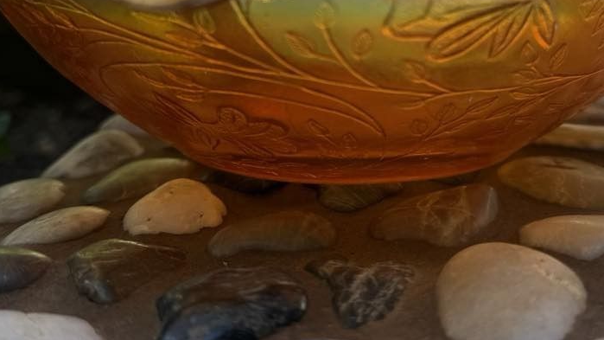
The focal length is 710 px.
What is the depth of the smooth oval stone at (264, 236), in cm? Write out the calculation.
Edges: (208, 240), (335, 231)
Physical size ≈ 3.1 cm
Size in the image = √((335 - 208)² + (240 - 231)²) = 127 px
Distance from the camera = focal length · physical size / size in the image = 710 · 3.1 / 127 = 17.3 cm
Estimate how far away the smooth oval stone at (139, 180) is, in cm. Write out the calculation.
Edges: (83, 201), (186, 160)
Physical size ≈ 3.3 cm
Size in the image = √((186 - 83)² + (201 - 160)²) = 111 px
Distance from the camera = focal length · physical size / size in the image = 710 · 3.3 / 111 = 21.1 cm
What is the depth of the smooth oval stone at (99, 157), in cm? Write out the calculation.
Edges: (43, 177), (131, 136)
Physical size ≈ 3.2 cm
Size in the image = √((131 - 43)² + (177 - 136)²) = 97 px
Distance from the camera = focal length · physical size / size in the image = 710 · 3.2 / 97 = 23.4 cm
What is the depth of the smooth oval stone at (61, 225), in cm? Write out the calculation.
Edges: (5, 236), (109, 215)
Physical size ≈ 2.7 cm
Size in the image = √((109 - 5)² + (236 - 215)²) = 106 px
Distance from the camera = focal length · physical size / size in the image = 710 · 2.7 / 106 = 18.1 cm
